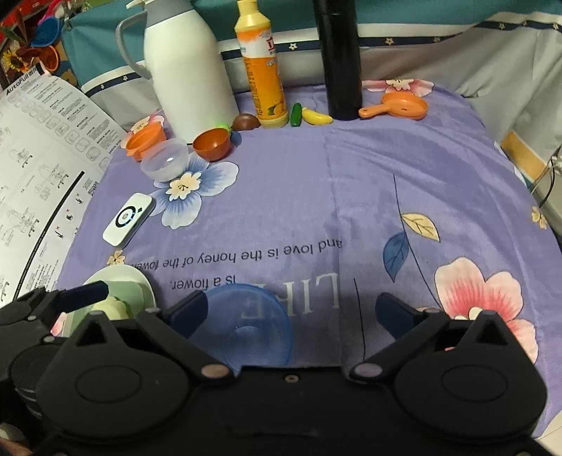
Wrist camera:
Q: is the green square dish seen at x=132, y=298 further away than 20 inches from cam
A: Nope.
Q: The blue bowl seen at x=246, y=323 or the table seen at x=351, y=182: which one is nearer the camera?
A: blue bowl
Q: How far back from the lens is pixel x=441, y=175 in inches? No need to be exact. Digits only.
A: 13
